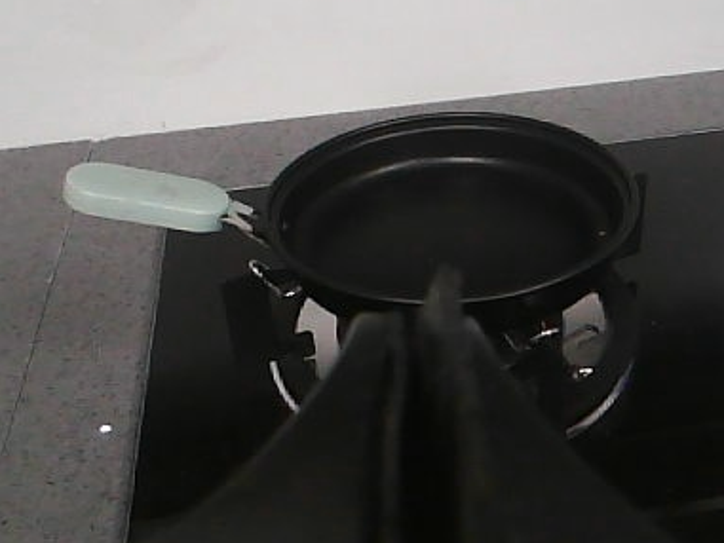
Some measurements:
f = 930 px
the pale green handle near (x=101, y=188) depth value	37.5 centimeters
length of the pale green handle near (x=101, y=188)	6.4 centimeters
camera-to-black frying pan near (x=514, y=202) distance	45.3 centimeters
